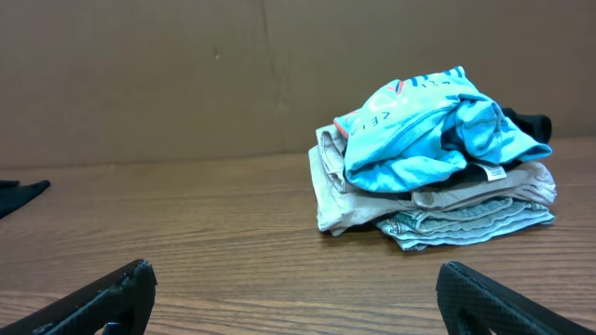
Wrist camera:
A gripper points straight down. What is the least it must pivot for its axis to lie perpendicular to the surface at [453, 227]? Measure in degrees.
approximately 60 degrees

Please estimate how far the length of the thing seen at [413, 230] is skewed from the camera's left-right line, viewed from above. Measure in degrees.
approximately 5 degrees

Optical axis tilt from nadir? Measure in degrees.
approximately 64 degrees

